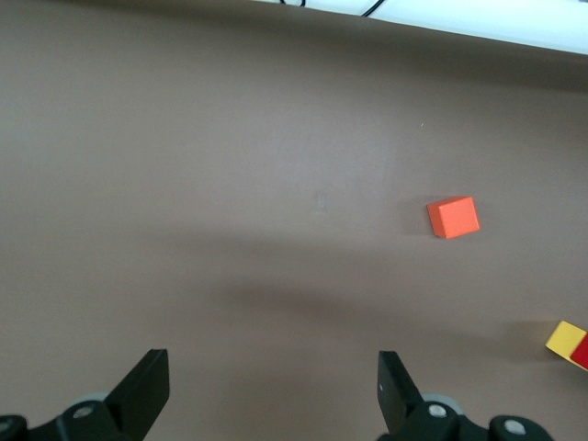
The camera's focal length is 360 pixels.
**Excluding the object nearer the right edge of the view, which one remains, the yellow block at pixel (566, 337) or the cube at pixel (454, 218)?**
the cube

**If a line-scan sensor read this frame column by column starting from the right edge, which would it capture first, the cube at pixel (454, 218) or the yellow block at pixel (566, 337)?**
the yellow block

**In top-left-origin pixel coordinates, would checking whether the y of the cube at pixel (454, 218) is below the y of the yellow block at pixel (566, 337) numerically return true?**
yes

